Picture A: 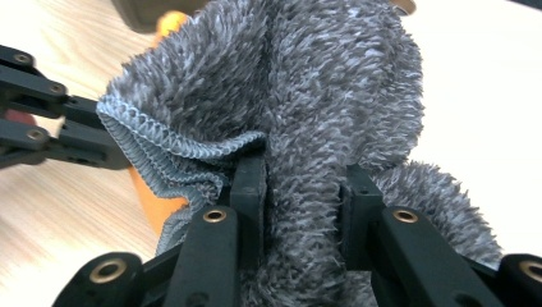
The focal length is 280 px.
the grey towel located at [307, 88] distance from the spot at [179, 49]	3.8 cm
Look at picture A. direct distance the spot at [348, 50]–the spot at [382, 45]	1.2 cm
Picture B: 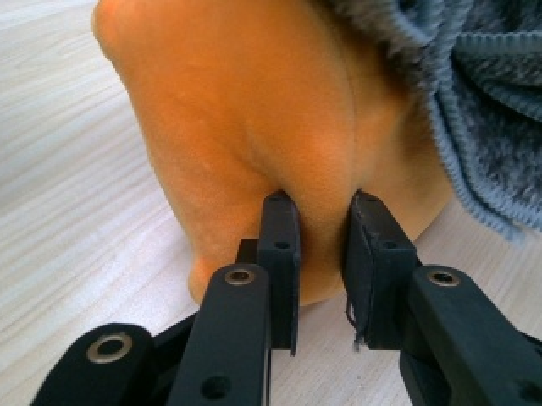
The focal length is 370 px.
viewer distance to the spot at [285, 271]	7.3 cm
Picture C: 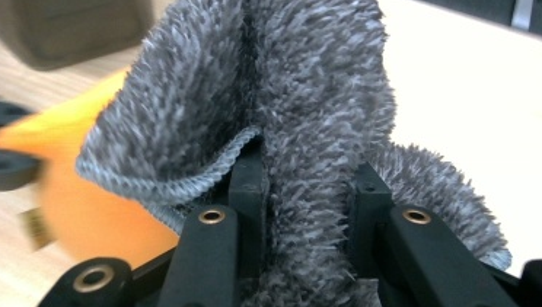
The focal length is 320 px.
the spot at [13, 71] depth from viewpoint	28.2 cm
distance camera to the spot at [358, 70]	8.3 cm
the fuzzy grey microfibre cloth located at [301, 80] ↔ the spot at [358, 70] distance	1.5 cm
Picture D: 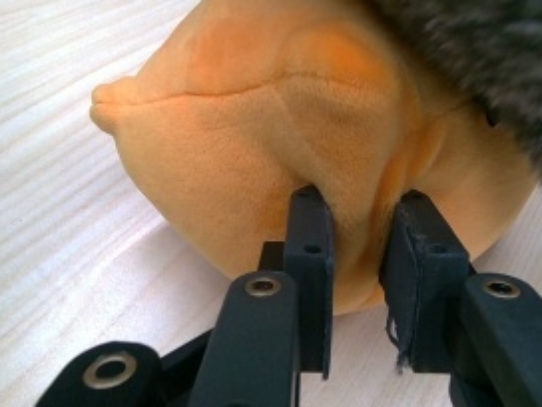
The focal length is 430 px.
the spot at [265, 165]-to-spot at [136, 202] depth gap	9.0 cm
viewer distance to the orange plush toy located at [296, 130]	9.1 cm
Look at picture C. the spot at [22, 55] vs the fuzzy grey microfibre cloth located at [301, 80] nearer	The fuzzy grey microfibre cloth located at [301, 80]
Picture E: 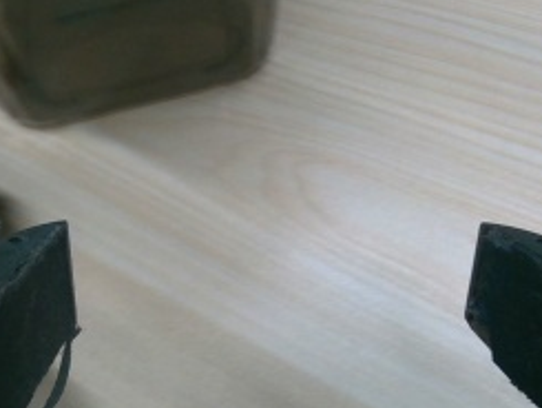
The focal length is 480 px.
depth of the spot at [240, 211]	17.8 cm
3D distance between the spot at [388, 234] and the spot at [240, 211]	5.3 cm
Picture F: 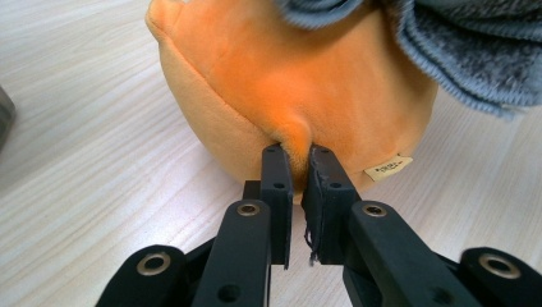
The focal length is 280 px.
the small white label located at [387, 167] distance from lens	10.8 cm
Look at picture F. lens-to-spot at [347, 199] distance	7.5 cm
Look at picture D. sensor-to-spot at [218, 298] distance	16.5 cm
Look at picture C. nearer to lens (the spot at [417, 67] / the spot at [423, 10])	The spot at [417, 67]
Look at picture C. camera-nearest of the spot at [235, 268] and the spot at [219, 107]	The spot at [235, 268]
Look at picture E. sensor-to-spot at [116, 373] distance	14.5 cm
